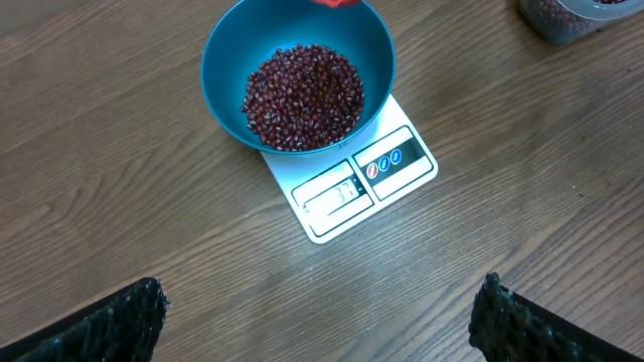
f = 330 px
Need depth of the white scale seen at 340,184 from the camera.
That's 335 millimetres.

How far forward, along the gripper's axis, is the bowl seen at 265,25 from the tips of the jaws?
Estimated 291 millimetres.

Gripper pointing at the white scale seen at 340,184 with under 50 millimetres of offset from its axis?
no

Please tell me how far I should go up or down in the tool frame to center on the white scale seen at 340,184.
Shift 77 millimetres down.

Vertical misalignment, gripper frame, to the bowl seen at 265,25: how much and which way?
70 millimetres up in the tool frame.

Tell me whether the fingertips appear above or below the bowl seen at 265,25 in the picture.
In the picture, the fingertips are below the bowl seen at 265,25.

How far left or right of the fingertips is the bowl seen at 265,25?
Best guess: 58 millimetres left.

